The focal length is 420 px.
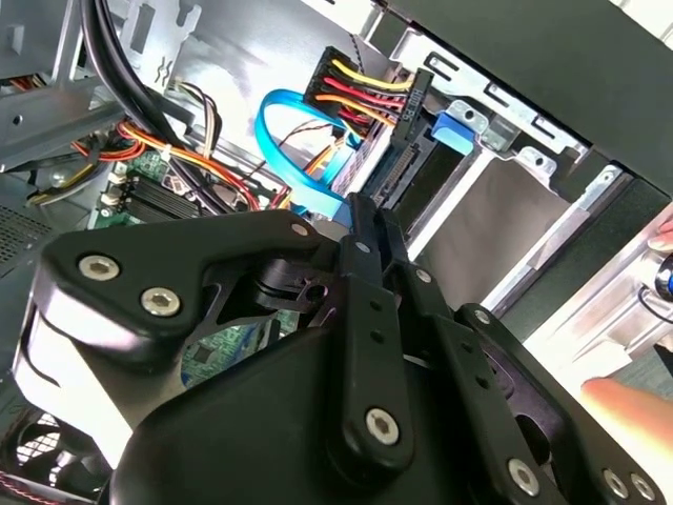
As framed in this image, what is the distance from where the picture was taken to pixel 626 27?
0.431 feet

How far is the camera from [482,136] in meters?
0.17

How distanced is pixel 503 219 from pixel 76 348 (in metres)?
0.23

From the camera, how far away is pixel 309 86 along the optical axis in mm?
162

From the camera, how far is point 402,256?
0.430ft

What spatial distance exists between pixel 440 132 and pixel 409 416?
0.391ft

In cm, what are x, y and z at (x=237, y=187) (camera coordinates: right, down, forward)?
(-6.1, -3.9, 25.7)

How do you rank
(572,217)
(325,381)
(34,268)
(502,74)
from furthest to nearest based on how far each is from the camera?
(34,268) > (572,217) > (502,74) > (325,381)

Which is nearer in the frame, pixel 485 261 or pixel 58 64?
pixel 58 64

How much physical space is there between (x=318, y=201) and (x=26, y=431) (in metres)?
0.32

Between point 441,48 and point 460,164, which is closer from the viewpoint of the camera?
point 441,48

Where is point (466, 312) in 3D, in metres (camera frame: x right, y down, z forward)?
(0.037, 0.018, 0.118)

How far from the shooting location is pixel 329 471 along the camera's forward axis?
6.2 cm

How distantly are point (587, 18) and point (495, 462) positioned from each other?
0.448ft

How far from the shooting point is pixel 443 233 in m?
0.33

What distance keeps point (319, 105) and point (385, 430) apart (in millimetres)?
132

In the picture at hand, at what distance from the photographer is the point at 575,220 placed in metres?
0.17

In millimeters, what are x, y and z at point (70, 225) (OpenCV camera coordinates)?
(-213, -20, 332)

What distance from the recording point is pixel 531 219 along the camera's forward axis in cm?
20.8

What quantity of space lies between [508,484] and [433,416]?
0.82 inches

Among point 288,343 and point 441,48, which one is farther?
point 441,48

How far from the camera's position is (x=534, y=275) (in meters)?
0.18

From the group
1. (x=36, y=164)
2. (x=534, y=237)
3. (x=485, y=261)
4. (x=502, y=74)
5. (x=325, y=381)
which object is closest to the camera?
(x=325, y=381)
